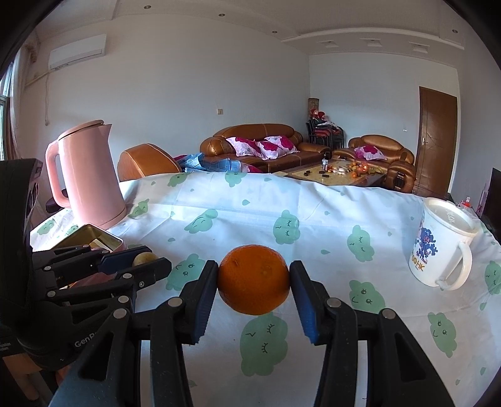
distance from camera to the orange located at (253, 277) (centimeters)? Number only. 10.3
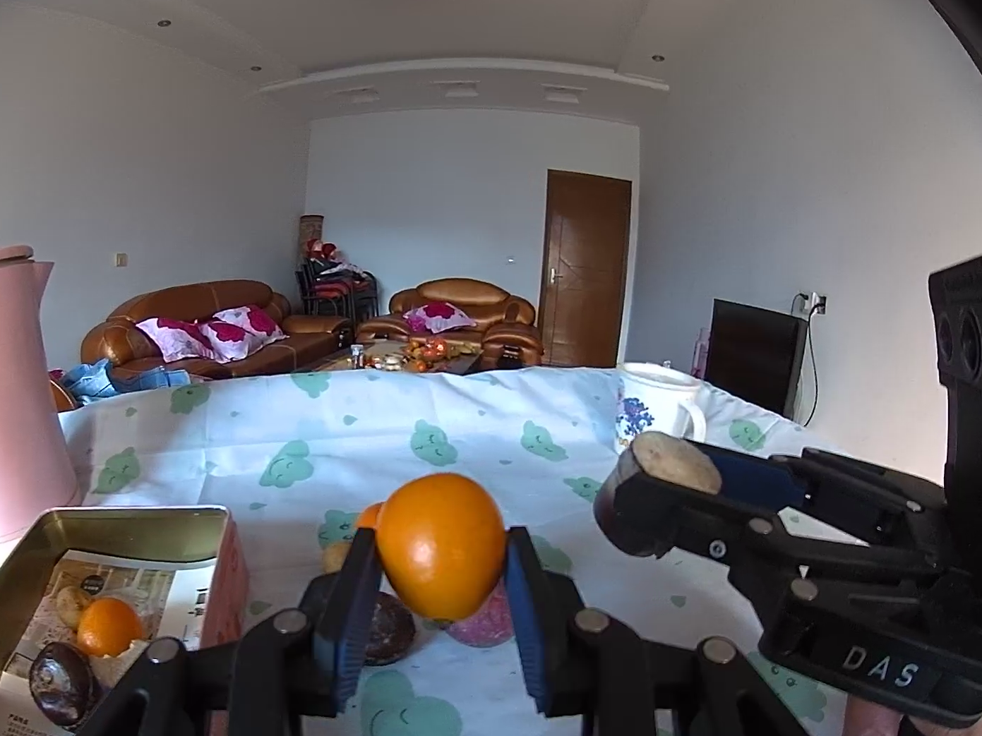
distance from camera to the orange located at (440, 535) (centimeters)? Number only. 10.0
